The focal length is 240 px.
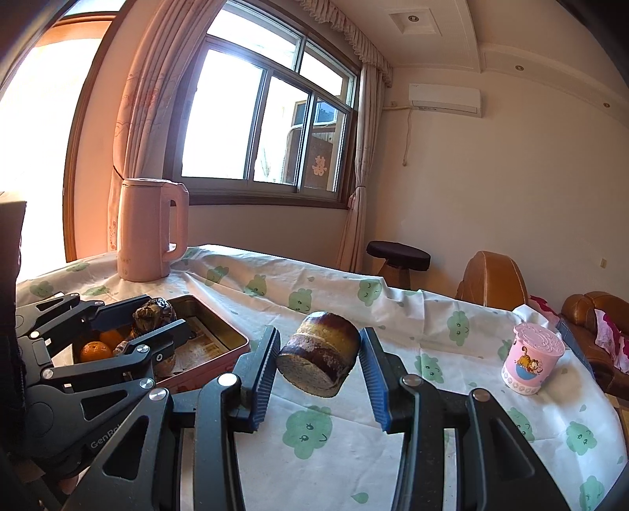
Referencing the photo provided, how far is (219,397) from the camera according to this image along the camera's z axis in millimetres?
66

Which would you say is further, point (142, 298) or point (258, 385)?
point (142, 298)

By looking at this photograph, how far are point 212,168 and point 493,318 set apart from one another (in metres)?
1.516

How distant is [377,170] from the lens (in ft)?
7.937

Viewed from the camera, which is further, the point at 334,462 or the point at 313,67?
the point at 313,67

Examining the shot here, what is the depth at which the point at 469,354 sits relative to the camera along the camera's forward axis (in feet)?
1.083

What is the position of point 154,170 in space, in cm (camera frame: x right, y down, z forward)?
(-77.6, -48.0, 88.3)

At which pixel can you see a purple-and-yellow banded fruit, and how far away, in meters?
(319, 360), 0.094 meters

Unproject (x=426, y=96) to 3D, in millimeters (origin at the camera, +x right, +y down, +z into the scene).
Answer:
(1137, -1820, 1834)

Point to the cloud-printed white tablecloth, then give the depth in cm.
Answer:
(413, 326), 36.9 cm

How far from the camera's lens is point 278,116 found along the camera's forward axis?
1532mm

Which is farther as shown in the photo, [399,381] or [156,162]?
[156,162]

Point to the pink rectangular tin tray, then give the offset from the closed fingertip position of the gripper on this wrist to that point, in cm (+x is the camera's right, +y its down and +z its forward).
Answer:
(220,338), offset (-13.1, 5.5, 17.0)

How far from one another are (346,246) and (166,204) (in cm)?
208.1

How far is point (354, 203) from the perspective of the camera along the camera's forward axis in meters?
2.313

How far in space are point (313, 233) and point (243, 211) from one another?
0.772 m

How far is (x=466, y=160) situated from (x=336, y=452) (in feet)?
8.387

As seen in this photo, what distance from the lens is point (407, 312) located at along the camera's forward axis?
0.384m

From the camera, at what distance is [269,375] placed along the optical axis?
9.2cm

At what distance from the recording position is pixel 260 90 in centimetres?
127.9
